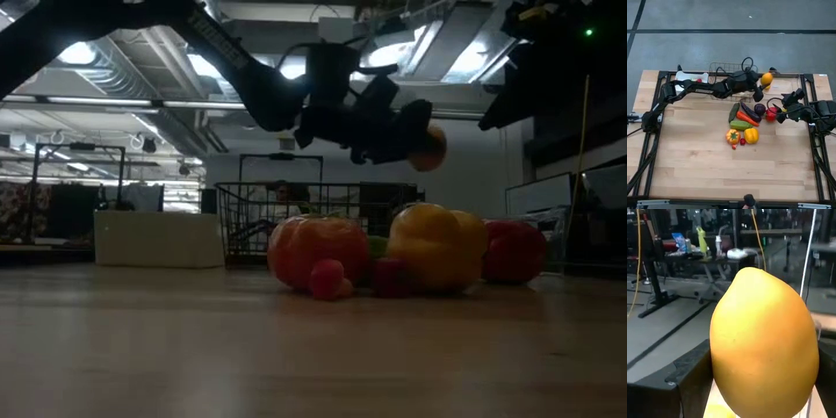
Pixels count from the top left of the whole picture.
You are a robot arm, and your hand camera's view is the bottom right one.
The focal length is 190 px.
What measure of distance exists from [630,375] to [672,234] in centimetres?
148.5

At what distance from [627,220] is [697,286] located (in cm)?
152.1

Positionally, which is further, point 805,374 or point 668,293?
point 668,293

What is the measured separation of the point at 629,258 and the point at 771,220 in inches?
86.13

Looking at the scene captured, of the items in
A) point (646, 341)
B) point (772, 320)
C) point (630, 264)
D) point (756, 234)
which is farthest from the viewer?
point (630, 264)

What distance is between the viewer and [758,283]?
0.086 m

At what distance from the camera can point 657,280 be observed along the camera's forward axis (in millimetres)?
2664

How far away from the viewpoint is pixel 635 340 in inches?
81.30

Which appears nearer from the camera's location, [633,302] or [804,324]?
[804,324]

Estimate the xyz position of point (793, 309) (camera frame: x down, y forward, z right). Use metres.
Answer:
(-0.002, 0.082, 0.028)

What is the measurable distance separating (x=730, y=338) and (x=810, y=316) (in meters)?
0.041

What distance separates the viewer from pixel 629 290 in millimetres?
3458

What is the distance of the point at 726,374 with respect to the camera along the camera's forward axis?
8.4cm

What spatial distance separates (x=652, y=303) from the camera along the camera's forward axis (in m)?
2.853

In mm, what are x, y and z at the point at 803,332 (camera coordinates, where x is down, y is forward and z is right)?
(9, 81, 32)

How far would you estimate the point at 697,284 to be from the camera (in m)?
3.402

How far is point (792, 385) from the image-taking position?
79mm
